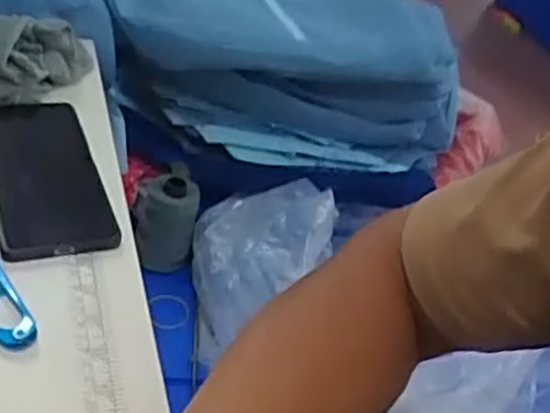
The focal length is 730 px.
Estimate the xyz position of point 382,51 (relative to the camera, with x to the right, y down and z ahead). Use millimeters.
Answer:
(147, -211, 993)

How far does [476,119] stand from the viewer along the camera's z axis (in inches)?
50.55

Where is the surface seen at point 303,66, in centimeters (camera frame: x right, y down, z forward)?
(3.6, -17.7, 92.6)

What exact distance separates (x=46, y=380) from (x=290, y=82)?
0.600 meters

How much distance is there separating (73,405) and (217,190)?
1.660 feet

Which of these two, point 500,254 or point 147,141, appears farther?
point 147,141

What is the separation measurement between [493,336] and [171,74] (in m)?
0.615

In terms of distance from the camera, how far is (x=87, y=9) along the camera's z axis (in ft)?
2.310

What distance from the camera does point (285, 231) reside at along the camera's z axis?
0.791 meters

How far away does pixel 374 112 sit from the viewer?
3.352 feet

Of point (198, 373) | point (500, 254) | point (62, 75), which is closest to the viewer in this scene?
point (500, 254)

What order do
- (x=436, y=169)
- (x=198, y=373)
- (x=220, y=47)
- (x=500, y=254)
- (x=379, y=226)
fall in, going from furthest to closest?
1. (x=436, y=169)
2. (x=220, y=47)
3. (x=198, y=373)
4. (x=379, y=226)
5. (x=500, y=254)

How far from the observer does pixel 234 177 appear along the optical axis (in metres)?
0.913

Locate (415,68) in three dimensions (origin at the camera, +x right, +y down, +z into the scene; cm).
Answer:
(19.9, -19.5, 103.2)

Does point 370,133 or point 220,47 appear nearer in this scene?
point 220,47

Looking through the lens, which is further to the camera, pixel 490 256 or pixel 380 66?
pixel 380 66

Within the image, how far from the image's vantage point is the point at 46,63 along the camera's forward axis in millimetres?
604

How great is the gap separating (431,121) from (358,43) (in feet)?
0.602

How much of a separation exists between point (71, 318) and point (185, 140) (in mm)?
536

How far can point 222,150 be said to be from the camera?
3.010ft

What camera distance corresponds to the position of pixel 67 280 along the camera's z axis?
0.466 meters

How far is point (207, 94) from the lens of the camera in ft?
3.010

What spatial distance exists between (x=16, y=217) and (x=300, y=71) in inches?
20.34
